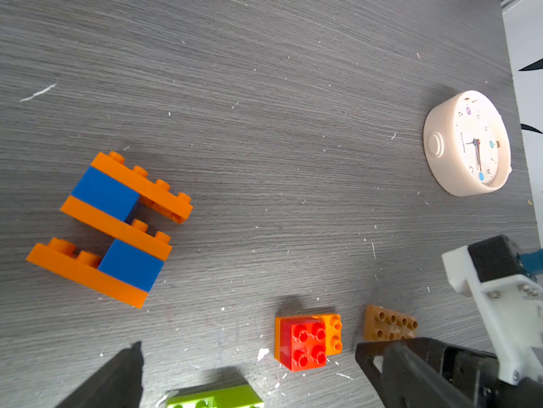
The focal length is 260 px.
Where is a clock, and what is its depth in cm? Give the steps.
Location: (465, 136)
Edges: (453, 97), (480, 193)
Span in pixels = sqrt((480 - 453)^2 + (193 - 97)^2) = 100 px
Real span: about 11.9 cm
Distance = focal length * real span / span in pixels = 260 * 11.9 / 100 = 30.9 cm
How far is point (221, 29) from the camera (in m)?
0.241
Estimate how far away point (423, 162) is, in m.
0.340
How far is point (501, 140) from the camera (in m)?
0.365
